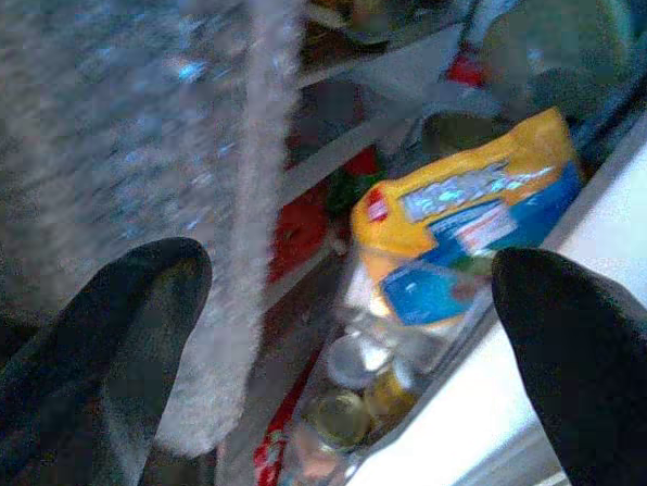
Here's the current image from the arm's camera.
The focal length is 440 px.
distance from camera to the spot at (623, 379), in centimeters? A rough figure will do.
around 6 centimeters
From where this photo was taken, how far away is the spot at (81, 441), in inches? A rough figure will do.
around 2 inches
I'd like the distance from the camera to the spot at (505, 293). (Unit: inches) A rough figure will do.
around 4 inches
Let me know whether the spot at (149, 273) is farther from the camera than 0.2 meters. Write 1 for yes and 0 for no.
0
